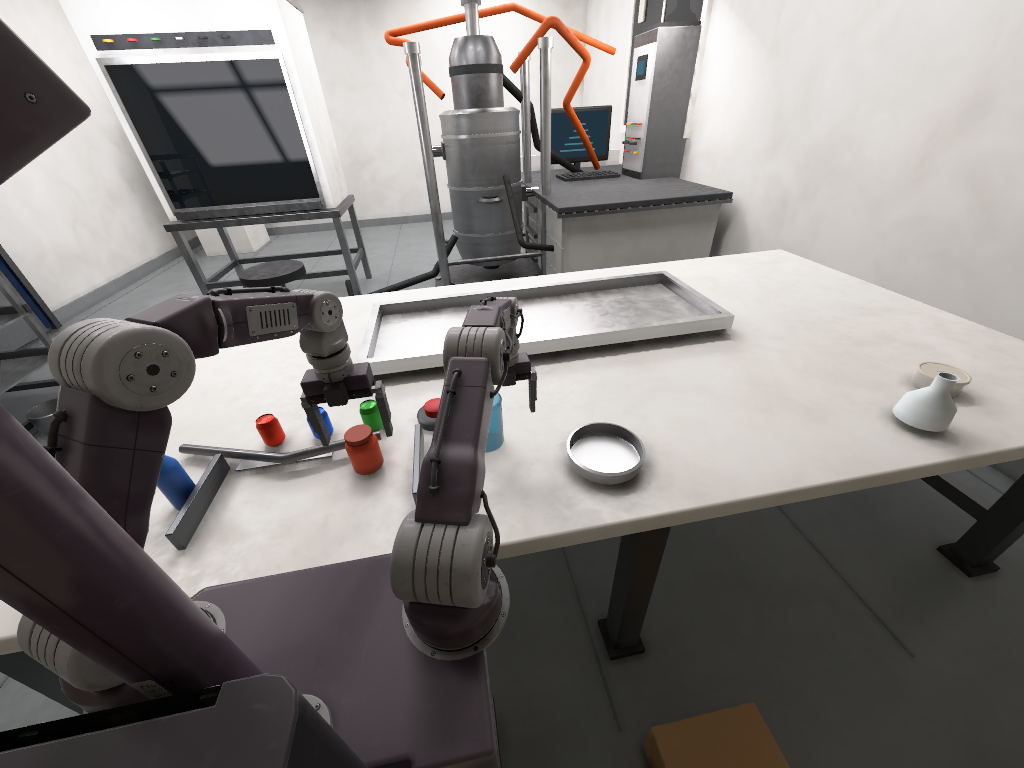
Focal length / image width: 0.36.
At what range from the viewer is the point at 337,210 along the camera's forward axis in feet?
11.386

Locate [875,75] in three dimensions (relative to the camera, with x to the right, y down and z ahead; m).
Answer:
(2.026, -1.720, 2.213)

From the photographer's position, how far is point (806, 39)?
257.6cm

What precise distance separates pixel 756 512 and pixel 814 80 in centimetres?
278.8

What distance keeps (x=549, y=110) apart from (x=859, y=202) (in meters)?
2.269

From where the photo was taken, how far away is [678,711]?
1204mm

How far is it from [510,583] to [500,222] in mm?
3161

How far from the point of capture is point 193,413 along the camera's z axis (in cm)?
124.4

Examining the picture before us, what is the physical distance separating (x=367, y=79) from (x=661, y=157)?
454.4 centimetres

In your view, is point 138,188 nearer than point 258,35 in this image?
No

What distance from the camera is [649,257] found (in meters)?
3.526

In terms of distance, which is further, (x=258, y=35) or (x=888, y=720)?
(x=258, y=35)

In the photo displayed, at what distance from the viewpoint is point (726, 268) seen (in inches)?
81.67

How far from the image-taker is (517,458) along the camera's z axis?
1.016 metres

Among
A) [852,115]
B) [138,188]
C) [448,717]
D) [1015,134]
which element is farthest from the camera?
[138,188]

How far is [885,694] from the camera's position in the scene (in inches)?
47.77

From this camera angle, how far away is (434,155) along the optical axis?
3.598m

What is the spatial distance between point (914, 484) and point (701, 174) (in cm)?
312.5

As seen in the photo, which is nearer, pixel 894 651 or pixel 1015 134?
pixel 894 651

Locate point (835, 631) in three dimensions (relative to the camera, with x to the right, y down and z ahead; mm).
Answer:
(1109, 849, 1361)

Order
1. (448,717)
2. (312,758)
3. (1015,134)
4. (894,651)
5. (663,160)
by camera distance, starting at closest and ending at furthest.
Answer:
1. (312,758)
2. (448,717)
3. (894,651)
4. (1015,134)
5. (663,160)

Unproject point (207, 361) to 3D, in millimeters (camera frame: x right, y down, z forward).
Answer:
(-1164, -86, 1517)

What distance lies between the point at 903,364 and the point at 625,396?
92.2 centimetres
